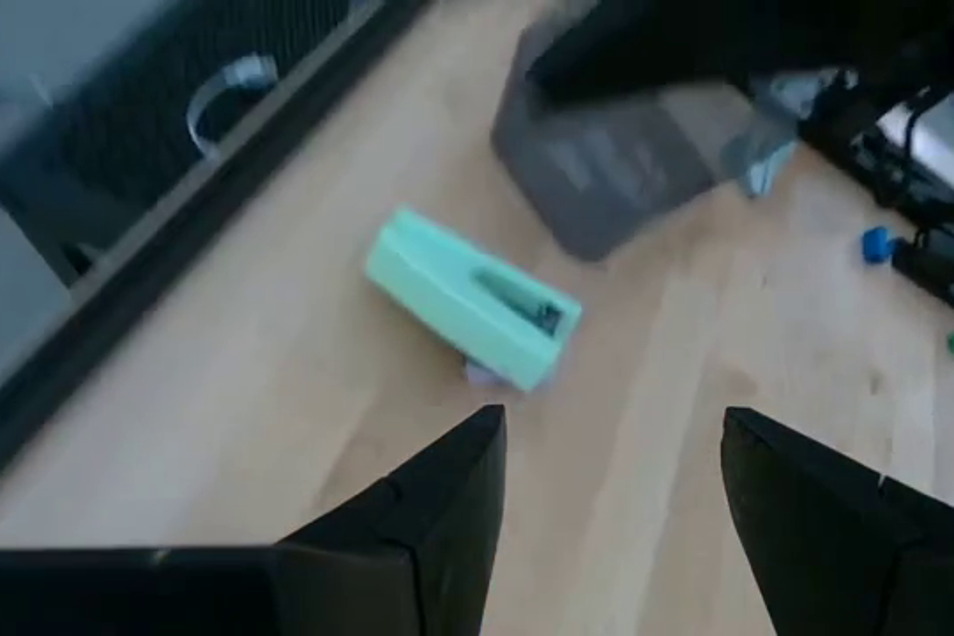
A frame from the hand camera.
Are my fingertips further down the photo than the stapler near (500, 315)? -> Yes.
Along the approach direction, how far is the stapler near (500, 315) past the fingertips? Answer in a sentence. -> Along where the gripper points, the separation between its tips and the stapler near (500, 315) is 18.9 cm.
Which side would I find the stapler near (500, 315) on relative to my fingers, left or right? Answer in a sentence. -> In the photo, the stapler near (500, 315) is found to the left of the gripper.
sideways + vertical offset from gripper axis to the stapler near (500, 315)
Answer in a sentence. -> The sideways and vertical offset from the gripper's axis to the stapler near (500, 315) is 4.1 cm to the left and 4.3 cm down.
